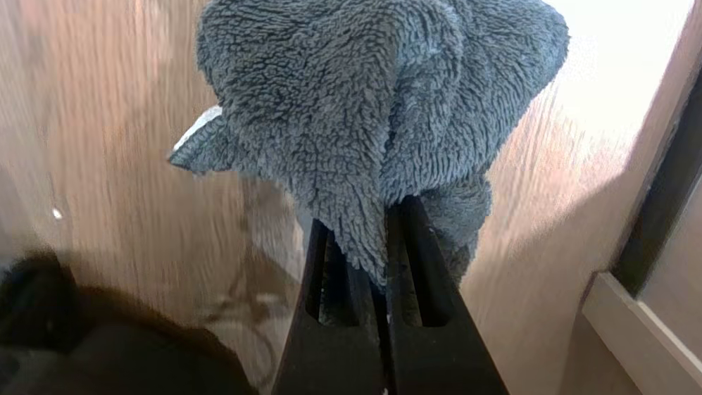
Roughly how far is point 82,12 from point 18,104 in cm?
11.7

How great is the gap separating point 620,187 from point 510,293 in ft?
0.572

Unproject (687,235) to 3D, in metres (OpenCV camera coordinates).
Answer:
(0.323, 0.037, 0.446)

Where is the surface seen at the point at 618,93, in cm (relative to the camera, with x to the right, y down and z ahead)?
(26.9, -10.5, 46.6)

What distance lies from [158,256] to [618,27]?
20.91 inches

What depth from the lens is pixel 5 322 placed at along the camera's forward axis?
0.395 meters

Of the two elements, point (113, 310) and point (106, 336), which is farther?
point (113, 310)

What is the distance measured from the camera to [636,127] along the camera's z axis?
19.05 inches

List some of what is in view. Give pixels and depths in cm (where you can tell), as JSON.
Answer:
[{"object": "small dark grey terry cloth", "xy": [369, 86]}, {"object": "pale skirting board", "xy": [659, 360], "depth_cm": 44.3}]

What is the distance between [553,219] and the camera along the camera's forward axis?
0.525 m

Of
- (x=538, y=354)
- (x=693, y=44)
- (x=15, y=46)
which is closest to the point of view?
(x=15, y=46)

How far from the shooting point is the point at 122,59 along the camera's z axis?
408mm

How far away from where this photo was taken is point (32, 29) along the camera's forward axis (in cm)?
39.0

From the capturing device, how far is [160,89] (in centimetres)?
42.3

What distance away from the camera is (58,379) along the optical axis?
0.326 m

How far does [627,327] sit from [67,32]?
63.5cm

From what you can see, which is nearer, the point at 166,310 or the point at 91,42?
the point at 91,42

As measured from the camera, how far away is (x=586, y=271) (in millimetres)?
564
